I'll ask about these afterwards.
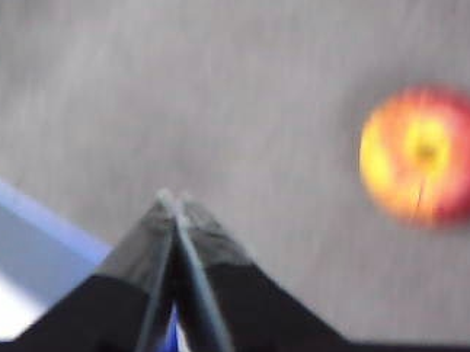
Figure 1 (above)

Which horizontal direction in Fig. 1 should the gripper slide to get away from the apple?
left
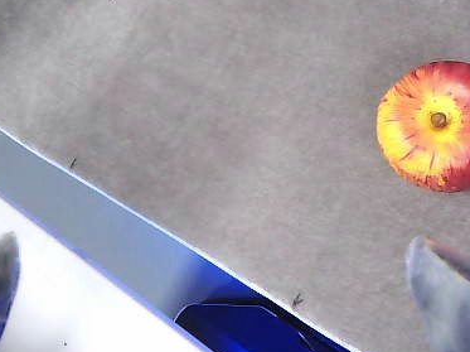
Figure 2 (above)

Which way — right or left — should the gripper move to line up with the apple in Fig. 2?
right
